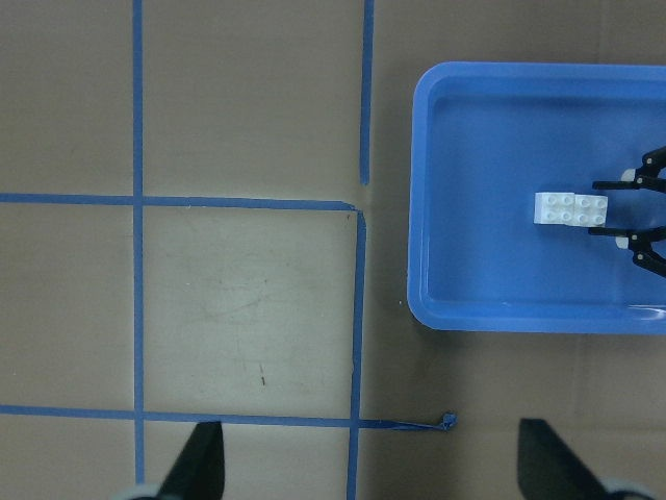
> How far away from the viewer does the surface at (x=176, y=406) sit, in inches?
21.2
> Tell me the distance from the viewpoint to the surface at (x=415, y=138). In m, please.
0.474
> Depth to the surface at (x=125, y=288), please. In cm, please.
52.8
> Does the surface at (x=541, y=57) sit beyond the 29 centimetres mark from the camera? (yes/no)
yes
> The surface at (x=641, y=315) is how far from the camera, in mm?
500
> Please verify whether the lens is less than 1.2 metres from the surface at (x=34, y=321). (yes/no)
yes
